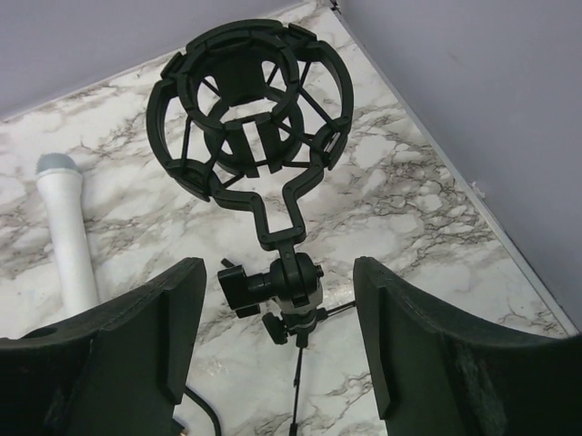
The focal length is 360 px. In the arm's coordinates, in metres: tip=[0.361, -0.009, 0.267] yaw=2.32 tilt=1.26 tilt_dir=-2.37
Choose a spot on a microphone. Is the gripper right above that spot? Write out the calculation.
Microphone: pixel (59, 179)
Spot straight below the gripper: (278, 267)
Offset right in the image: about -0.275 m
Offset up in the image: about 0.163 m
Image right, in the arm's axes = (cos(yaw), sin(yaw)) = (cos(2.32), sin(2.32)) = (-0.681, 0.732)
Image up, in the arm's axes = (-sin(yaw), cos(yaw)) = (-0.732, -0.681)
Move = offset right * image right + offset up * image up = -0.275 * (-0.681, 0.732) + 0.163 * (-0.732, -0.681) = (0.068, -0.312) m
Goal = tip + move = (0.361, -0.009) + (0.068, -0.312) = (0.429, -0.321) m
Length of the move = sqrt(0.068^2 + (-0.312)^2) = 0.319 m
Lined up (within 0.02 m)? 0.319 >= 0.02, so no
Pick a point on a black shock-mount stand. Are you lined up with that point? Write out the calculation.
Black shock-mount stand: pixel (229, 54)
Spot straight below the gripper: (278, 267)
Offset right in the image: about -0.022 m
Offset up in the image: about 0.097 m
Image right, in the arm's axes = (cos(yaw), sin(yaw)) = (cos(2.32), sin(2.32)) = (-0.681, 0.732)
Image up, in the arm's axes = (-sin(yaw), cos(yaw)) = (-0.732, -0.681)
Move = offset right * image right + offset up * image up = -0.022 * (-0.681, 0.732) + 0.097 * (-0.732, -0.681) = (-0.056, -0.082) m
Goal = tip + move = (0.361, -0.009) + (-0.056, -0.082) = (0.305, -0.091) m
Length of the move = sqrt((-0.056)^2 + (-0.082)^2) = 0.099 m
Lined up (within 0.02 m)? 0.099 >= 0.02, so no
